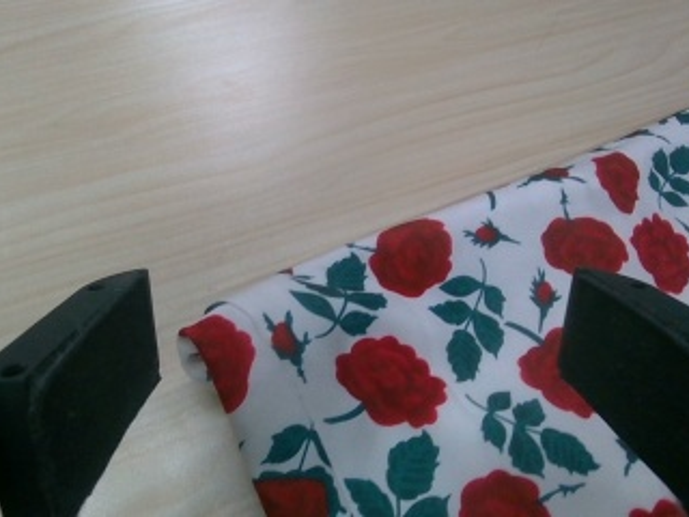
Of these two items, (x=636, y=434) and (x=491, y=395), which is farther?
(x=491, y=395)

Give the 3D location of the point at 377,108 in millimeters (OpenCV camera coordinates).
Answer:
(17, -80, 253)

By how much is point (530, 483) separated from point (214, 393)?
0.109m

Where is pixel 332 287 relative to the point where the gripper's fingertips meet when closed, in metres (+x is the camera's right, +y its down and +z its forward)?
(-0.006, 0.003, 0.051)

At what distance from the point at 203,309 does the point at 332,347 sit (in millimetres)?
56

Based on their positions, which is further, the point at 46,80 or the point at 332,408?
the point at 46,80

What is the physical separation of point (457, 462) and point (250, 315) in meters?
0.082

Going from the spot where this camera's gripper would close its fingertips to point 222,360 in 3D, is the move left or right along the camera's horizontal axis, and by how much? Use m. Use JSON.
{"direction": "left", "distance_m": 0.037}

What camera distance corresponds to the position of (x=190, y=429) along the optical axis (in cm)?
15.2

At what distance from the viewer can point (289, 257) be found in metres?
0.194

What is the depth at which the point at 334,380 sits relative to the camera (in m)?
0.148

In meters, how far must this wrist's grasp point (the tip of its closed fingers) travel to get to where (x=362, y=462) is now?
0.061

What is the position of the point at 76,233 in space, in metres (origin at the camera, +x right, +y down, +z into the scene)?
(-0.110, -0.010, 0.184)

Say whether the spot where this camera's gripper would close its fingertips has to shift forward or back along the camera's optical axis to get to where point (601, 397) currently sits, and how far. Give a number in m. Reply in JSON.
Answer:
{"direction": "back", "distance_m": 0.027}

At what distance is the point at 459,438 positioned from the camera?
15.7 centimetres

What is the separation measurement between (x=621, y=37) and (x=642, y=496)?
297 millimetres

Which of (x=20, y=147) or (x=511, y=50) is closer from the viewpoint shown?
(x=20, y=147)

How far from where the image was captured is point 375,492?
0.140 metres

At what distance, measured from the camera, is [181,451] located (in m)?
0.148

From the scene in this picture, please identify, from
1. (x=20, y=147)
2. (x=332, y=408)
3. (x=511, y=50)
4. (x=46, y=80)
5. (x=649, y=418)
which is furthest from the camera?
(x=511, y=50)

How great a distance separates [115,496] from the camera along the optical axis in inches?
5.41

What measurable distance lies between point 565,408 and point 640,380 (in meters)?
0.103

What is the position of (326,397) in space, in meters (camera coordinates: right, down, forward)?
(-0.006, 0.043, 0.144)

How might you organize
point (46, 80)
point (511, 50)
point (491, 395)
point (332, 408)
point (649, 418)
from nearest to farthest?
point (649, 418)
point (332, 408)
point (491, 395)
point (46, 80)
point (511, 50)

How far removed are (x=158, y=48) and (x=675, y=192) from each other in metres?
0.275

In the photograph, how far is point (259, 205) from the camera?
0.676 feet

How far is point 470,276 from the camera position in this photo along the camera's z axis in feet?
0.615
